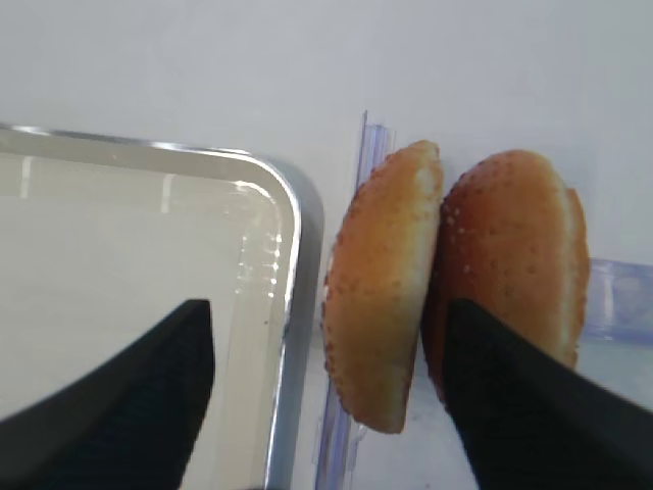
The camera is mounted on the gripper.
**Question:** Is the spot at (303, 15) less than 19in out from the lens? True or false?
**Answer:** true

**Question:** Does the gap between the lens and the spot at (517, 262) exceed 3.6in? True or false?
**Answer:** true

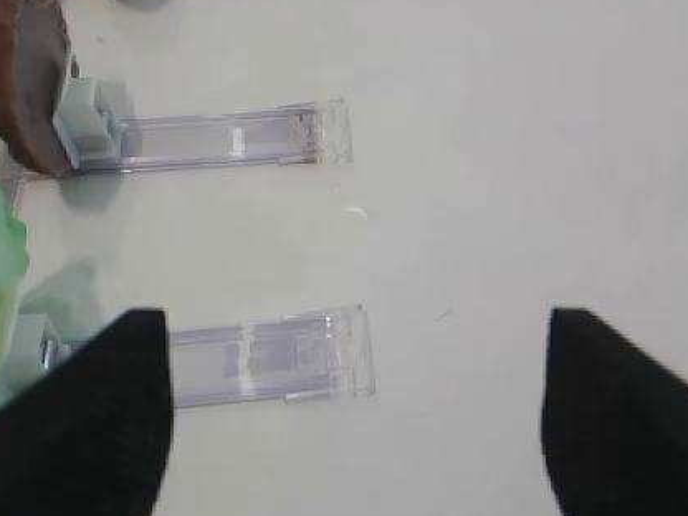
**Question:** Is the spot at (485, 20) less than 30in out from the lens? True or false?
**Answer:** true

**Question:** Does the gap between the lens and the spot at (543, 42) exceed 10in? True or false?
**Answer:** true

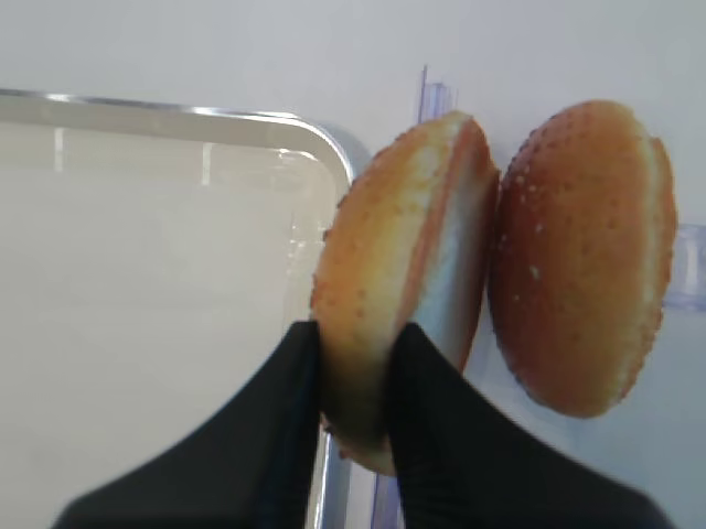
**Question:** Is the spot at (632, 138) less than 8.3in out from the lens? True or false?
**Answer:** true

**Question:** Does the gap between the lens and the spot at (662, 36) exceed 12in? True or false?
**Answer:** false

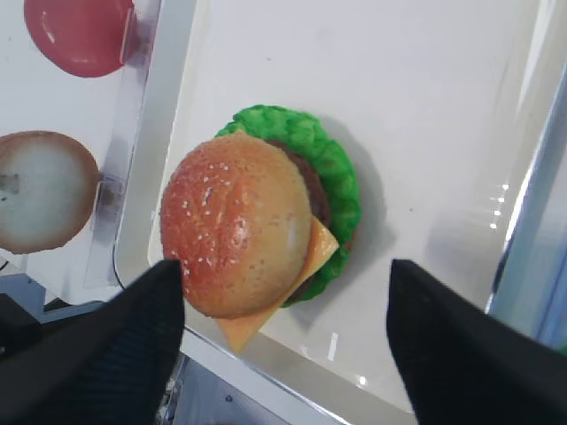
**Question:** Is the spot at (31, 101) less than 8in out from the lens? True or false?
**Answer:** false

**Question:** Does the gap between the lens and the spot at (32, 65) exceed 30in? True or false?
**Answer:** false

